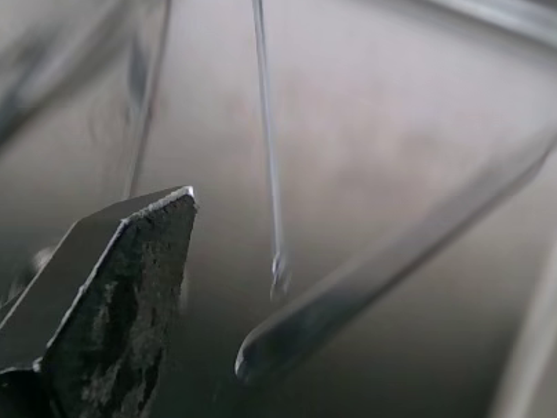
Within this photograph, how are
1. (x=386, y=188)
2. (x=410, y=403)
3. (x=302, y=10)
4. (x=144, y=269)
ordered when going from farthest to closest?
(x=302, y=10) > (x=386, y=188) > (x=410, y=403) > (x=144, y=269)

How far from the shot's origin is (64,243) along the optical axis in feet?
0.239

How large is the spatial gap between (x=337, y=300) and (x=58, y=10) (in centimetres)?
13.7

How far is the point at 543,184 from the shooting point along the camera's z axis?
132 mm

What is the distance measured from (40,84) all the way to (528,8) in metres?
0.153

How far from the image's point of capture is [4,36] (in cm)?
18.0

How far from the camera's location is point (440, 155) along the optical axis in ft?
0.461

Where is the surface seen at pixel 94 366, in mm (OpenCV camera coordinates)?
(-21, 18, 65)

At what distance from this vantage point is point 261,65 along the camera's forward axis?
16.3 centimetres

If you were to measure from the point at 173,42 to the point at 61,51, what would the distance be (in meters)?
0.035

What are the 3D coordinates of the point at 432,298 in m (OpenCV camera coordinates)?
(0.035, 0.020, 0.122)

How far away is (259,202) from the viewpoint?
0.139 meters

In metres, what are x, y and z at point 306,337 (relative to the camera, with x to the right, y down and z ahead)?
(0.006, 0.028, 0.121)

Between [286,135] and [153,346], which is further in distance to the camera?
[286,135]

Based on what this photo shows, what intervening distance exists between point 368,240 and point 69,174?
82 millimetres

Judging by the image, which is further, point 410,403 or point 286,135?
point 286,135

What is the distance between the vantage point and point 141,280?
0.249 feet

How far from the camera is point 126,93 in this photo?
0.163m

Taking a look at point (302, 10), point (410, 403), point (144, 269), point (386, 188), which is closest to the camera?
point (144, 269)

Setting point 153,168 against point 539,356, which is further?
point 153,168

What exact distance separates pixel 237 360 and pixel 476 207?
0.222 feet

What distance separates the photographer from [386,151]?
0.469 feet
